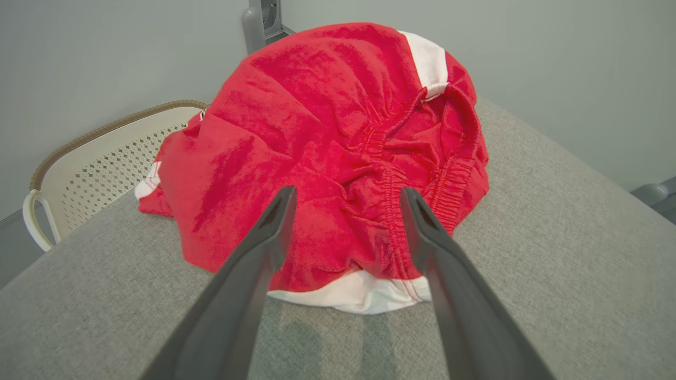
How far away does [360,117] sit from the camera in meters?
0.19

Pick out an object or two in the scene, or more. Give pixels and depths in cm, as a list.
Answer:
- cream perforated plastic basket (94, 158): 44.7 cm
- shorts (317, 116): 18.1 cm

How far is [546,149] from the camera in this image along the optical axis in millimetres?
230

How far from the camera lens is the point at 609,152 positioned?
0.44m

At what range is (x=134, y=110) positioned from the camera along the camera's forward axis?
1.514 feet

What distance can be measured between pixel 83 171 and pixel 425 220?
59.8 centimetres

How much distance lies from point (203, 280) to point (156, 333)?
3.3cm

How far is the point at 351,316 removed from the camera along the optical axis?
0.14 meters

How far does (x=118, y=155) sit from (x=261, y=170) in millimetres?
488

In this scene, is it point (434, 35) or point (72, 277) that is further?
point (434, 35)

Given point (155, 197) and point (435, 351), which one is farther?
point (155, 197)

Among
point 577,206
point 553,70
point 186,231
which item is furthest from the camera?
point 553,70

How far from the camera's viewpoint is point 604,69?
0.38 m

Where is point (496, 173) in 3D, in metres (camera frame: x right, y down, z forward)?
(0.127, -0.006, 0.204)

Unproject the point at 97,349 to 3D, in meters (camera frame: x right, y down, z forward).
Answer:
(-0.123, 0.087, 0.124)

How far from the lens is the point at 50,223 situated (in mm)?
361

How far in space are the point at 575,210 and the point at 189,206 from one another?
26.8cm

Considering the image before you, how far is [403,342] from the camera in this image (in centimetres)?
13.5
